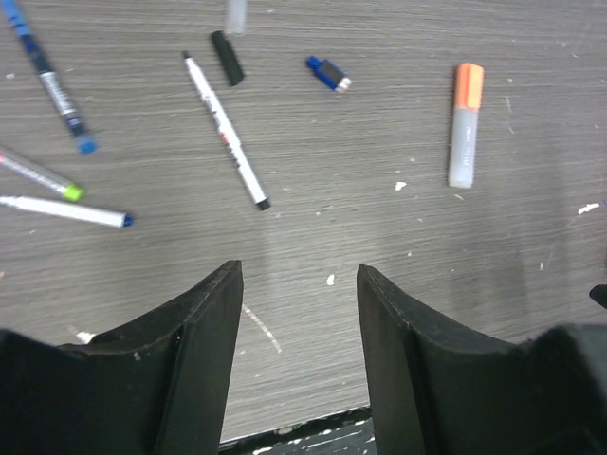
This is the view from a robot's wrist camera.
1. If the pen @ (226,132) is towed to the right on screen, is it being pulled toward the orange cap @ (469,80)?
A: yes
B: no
A
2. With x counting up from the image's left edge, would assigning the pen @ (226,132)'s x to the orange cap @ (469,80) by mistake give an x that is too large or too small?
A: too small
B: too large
A
